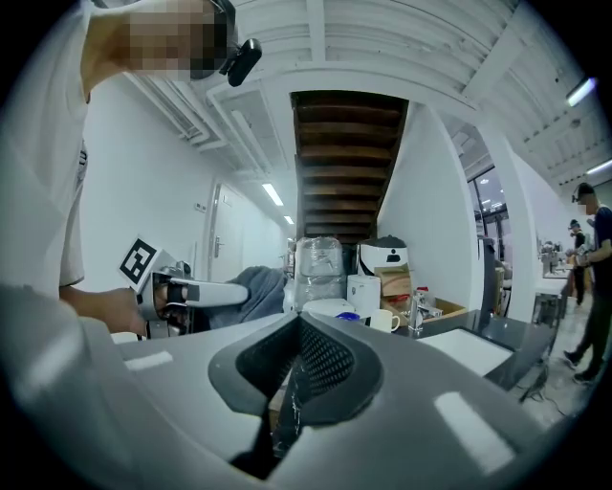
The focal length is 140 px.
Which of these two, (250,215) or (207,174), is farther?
(250,215)

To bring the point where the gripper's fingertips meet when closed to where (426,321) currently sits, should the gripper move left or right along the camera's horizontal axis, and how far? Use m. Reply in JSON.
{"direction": "right", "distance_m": 0.597}

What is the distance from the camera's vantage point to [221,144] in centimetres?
144.1

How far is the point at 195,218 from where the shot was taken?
1607 mm

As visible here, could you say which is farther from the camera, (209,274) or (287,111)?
(209,274)

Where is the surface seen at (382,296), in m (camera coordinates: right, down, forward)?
(0.680, 0.464, 1.107)

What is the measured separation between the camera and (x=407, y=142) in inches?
51.23

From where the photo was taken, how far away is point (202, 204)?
1711 mm

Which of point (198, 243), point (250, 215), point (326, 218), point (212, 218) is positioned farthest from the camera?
point (250, 215)

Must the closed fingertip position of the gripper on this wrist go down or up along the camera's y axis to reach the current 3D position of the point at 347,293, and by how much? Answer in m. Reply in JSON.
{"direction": "down", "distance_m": 0.464}

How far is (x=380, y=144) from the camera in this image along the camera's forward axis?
1459 millimetres

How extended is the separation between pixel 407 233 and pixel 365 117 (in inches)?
55.40

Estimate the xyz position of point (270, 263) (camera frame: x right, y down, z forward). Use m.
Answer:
(-1.019, 0.662, 4.340)

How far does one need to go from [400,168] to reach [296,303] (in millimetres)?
2076

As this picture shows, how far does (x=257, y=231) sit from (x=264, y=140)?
7.030 feet

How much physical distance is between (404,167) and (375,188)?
49.7 centimetres

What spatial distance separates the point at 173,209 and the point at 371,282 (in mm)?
2120

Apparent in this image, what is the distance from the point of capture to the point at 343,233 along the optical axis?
258.5 cm

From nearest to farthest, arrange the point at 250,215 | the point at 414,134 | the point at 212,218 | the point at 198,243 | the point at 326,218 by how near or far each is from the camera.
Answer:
the point at 414,134
the point at 198,243
the point at 212,218
the point at 326,218
the point at 250,215

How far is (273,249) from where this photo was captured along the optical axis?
472.0 cm

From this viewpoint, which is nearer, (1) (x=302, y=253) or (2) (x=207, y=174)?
(1) (x=302, y=253)

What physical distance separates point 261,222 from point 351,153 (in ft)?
9.253

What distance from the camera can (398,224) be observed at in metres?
1.682

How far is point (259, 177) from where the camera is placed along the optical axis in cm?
252.9

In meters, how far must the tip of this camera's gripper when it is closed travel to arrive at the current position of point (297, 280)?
1.485

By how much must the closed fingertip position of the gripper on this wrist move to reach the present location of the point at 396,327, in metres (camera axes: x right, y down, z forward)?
(0.363, 0.276, 0.346)

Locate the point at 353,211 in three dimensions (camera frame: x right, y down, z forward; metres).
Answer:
(0.799, -0.497, 2.223)
